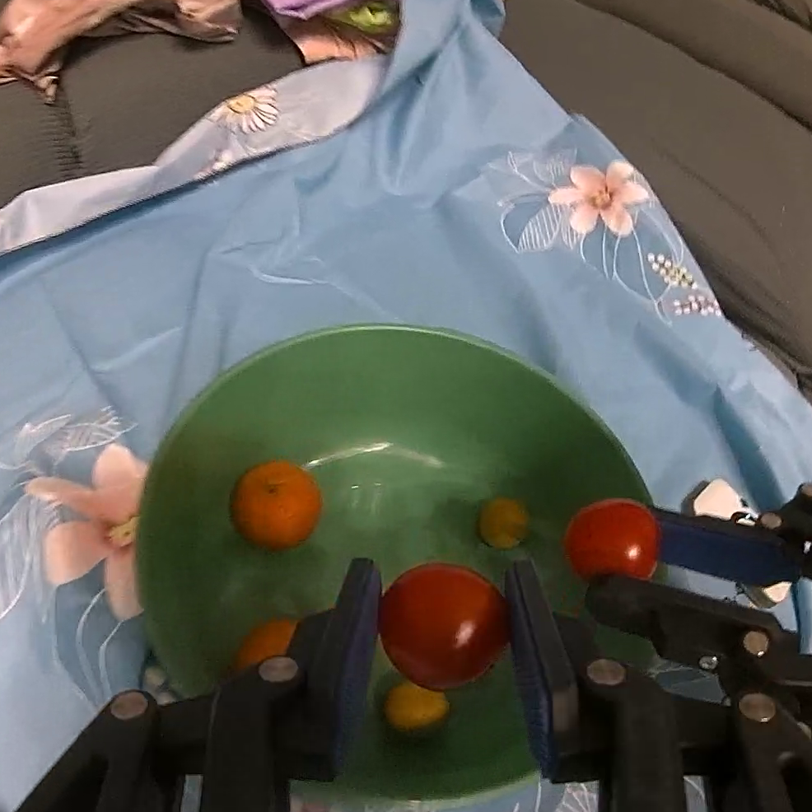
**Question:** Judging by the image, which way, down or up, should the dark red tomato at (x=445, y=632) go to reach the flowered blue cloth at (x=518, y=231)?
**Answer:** Up

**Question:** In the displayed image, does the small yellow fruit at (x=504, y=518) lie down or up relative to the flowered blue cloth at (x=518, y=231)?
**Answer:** Down

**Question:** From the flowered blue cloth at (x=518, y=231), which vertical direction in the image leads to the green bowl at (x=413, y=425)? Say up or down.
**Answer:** Down

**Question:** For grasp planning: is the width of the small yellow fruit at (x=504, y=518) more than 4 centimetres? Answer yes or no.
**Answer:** No

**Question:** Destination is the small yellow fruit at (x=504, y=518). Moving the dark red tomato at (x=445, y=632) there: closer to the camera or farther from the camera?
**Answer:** Farther

